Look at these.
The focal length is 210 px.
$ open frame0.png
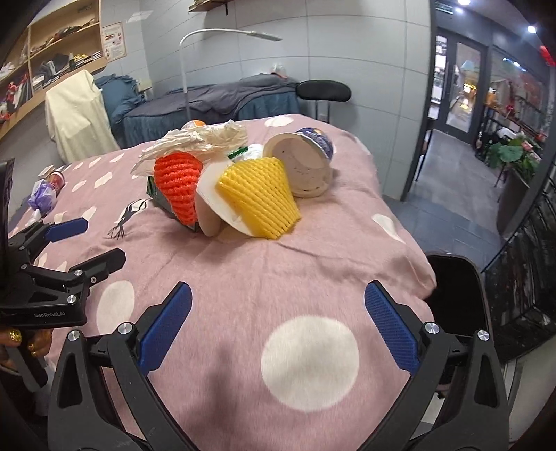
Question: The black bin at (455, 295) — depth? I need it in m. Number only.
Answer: 0.388

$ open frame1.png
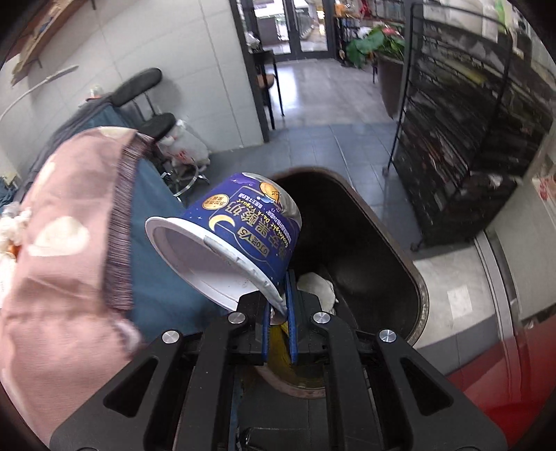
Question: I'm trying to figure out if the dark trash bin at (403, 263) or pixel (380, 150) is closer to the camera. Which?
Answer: dark trash bin at (403, 263)

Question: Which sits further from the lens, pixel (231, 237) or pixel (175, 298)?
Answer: pixel (175, 298)

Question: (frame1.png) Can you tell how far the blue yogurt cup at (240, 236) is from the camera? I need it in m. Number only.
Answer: 0.091

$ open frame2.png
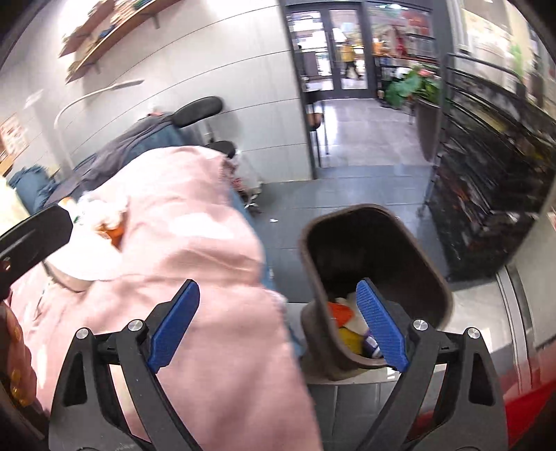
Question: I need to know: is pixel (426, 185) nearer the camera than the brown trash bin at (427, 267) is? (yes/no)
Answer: no

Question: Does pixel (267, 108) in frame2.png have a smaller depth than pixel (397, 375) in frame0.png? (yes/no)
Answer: no

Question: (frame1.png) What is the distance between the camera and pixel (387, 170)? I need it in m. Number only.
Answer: 0.978

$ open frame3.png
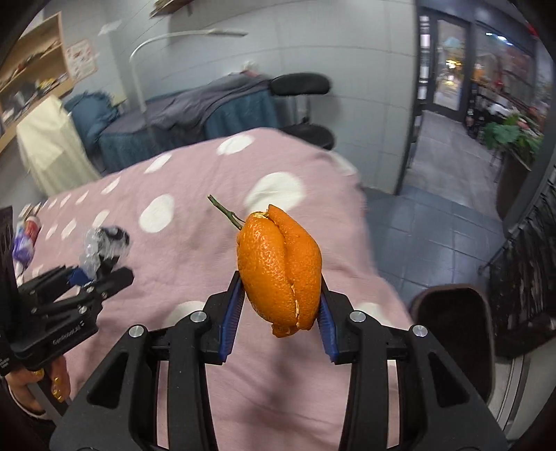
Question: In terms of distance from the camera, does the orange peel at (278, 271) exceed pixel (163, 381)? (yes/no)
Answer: no

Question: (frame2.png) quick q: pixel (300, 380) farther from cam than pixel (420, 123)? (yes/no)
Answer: no

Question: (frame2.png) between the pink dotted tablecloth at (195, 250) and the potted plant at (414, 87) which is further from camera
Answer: potted plant

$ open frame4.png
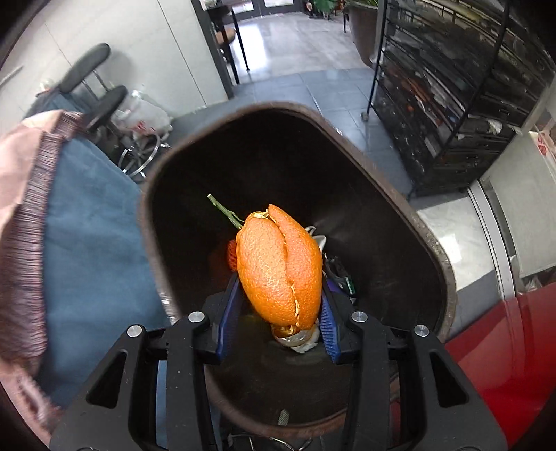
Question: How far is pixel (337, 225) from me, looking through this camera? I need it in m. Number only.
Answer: 0.298

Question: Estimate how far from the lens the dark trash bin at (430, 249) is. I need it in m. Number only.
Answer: 0.135

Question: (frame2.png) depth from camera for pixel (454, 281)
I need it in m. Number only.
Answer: 0.704

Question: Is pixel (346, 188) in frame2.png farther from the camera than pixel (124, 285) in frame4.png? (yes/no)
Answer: yes

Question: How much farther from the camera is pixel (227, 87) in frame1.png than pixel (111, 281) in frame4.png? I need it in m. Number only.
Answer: 0.776

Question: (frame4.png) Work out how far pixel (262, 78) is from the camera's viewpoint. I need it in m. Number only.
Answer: 1.111

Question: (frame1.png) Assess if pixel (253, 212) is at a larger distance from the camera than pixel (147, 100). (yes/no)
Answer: no

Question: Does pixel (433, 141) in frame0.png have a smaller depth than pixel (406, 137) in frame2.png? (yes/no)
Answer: no

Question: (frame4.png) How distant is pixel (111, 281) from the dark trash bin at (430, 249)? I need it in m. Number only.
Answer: 0.319

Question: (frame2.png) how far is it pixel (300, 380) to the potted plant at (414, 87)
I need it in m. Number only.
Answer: 1.987

